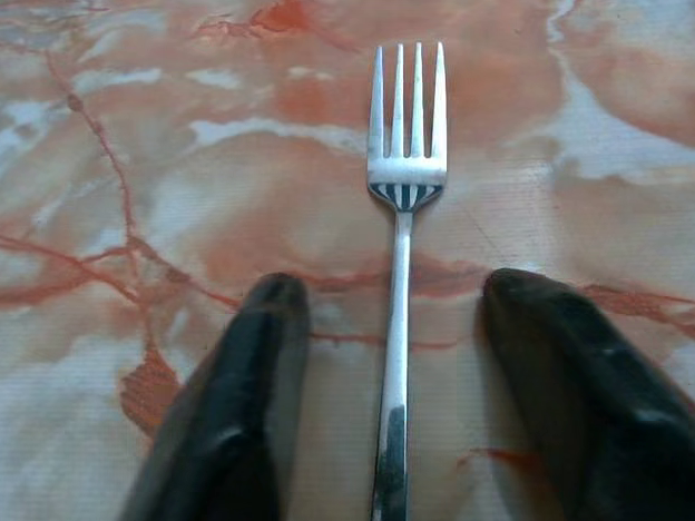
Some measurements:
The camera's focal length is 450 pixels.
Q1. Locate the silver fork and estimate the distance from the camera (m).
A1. x=403, y=216, 0.12 meters

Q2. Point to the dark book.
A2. not in the image

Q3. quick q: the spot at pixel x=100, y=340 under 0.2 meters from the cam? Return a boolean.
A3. true

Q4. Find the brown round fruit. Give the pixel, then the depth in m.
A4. no brown round fruit in this image

